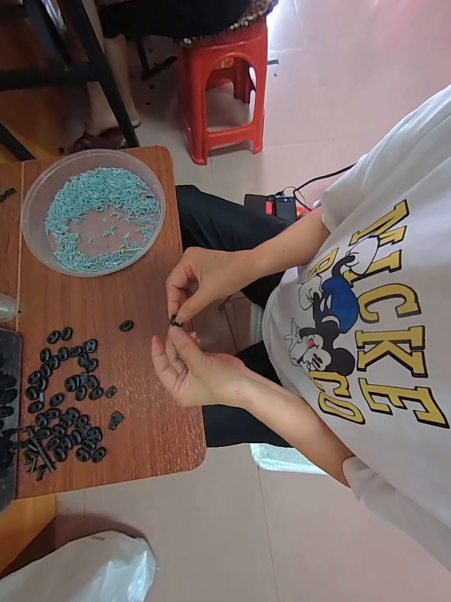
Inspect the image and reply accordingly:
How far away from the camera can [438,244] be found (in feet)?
0.526

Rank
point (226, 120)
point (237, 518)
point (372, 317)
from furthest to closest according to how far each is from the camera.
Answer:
point (226, 120) → point (237, 518) → point (372, 317)

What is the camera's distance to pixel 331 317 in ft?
0.855

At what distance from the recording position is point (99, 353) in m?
0.380

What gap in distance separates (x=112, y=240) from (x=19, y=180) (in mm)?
225

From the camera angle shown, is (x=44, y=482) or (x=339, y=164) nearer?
(x=44, y=482)

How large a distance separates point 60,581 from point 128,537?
0.747 feet

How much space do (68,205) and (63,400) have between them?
34.0 cm

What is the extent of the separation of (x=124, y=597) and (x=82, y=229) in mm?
983

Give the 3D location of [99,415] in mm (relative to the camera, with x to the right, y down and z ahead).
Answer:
(-194, 176, 358)

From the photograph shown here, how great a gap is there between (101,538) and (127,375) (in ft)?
2.283

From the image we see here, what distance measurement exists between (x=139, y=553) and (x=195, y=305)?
86.1 cm

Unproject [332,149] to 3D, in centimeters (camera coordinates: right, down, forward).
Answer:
(54.1, -76.3, 117.4)

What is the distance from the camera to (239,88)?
106.4cm

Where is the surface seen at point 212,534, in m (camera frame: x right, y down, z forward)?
(-0.054, 0.957, 0.954)

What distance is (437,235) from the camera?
164 mm

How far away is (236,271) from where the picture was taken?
274mm

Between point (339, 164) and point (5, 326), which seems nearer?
point (5, 326)

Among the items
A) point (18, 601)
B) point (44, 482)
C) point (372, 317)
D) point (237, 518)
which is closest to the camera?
point (372, 317)

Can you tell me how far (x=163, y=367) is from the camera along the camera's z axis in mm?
277

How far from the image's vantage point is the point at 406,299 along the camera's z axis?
18.4 centimetres

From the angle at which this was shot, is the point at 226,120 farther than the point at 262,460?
Yes

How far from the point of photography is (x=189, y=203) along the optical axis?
474 millimetres
